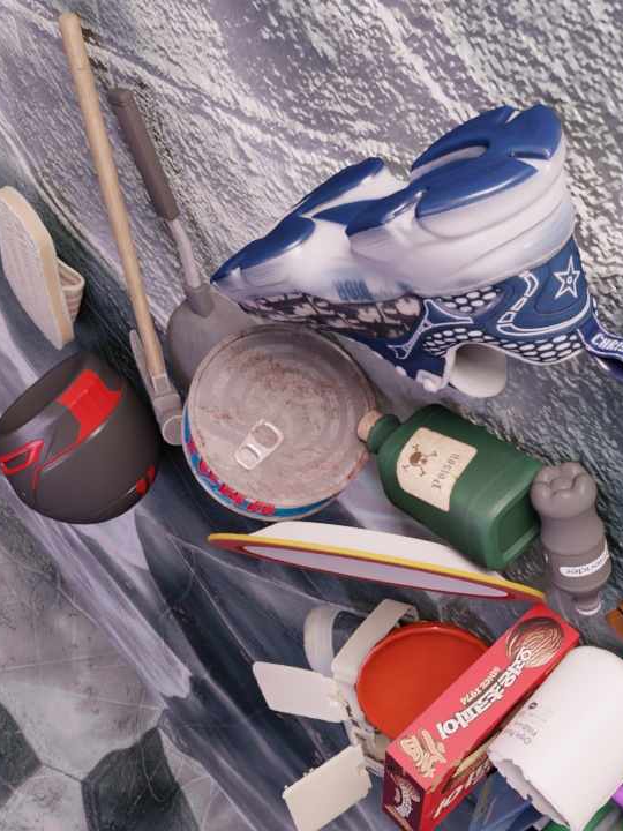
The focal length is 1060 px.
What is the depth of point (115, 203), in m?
0.811
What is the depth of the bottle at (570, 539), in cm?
61.7
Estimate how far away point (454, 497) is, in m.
0.633
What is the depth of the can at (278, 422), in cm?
73.0
